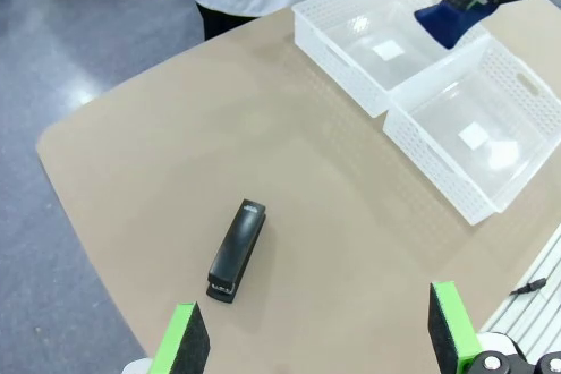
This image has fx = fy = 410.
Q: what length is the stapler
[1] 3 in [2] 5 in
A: 2
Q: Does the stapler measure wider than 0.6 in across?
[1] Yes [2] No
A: 1
